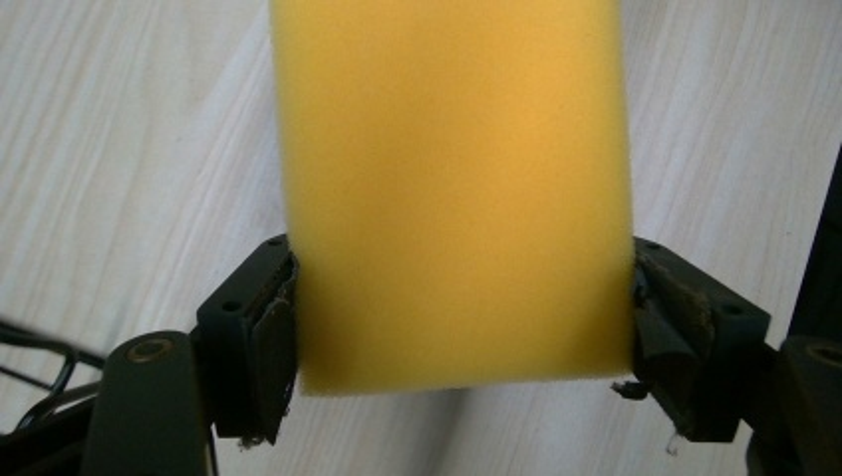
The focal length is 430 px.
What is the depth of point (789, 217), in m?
0.159
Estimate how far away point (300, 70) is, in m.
0.086
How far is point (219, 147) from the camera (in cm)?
17.0
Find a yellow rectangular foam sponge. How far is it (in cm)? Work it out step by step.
Location: (453, 147)
Endpoints: (286, 198), (627, 177)
Span in the image = √((627 - 286)² + (198 - 177)²) = 342 px
True span ≈ 7.0 cm
Distance from the camera = focal length × true span / span in the image = 430 × 7.0 / 342 = 8.8 cm
